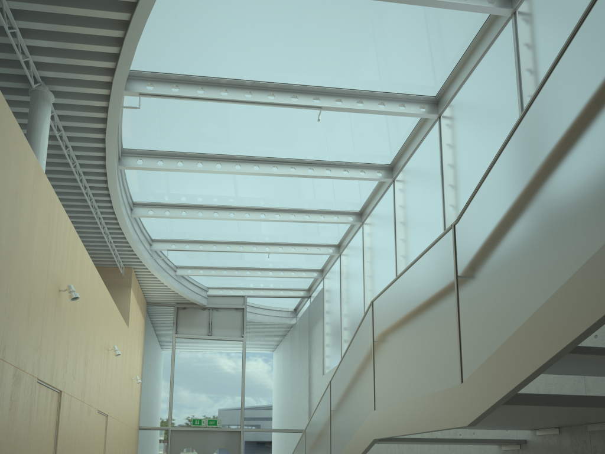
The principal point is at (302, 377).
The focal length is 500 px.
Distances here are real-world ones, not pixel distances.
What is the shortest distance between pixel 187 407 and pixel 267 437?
7.82 feet

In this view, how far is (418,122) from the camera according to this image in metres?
7.39

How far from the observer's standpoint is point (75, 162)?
23.0 feet

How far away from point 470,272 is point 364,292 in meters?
7.19

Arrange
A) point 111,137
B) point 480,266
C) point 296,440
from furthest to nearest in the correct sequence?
point 296,440 > point 111,137 > point 480,266

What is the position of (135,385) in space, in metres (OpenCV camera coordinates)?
(-4.15, 0.19, 12.43)

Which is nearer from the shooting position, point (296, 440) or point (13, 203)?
point (13, 203)

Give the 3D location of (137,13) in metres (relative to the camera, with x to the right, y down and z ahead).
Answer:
(-1.53, -3.37, 4.64)

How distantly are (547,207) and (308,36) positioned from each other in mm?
4772

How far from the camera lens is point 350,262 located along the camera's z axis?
11.0 metres

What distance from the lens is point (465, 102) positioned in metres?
6.23

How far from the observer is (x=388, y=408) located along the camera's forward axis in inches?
158

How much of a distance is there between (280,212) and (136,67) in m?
4.26

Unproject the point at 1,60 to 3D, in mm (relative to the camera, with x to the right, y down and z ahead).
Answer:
(-3146, -3315, 5246)

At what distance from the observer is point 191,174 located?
847 cm

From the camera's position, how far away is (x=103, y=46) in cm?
506

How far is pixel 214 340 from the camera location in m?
14.4

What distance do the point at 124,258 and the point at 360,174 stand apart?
5.42 metres

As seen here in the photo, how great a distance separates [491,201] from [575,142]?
2.03 feet

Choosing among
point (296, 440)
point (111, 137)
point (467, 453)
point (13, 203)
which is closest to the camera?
point (13, 203)

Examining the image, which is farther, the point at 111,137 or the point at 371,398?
the point at 111,137

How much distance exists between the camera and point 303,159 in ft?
26.9

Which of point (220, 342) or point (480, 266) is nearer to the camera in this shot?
point (480, 266)
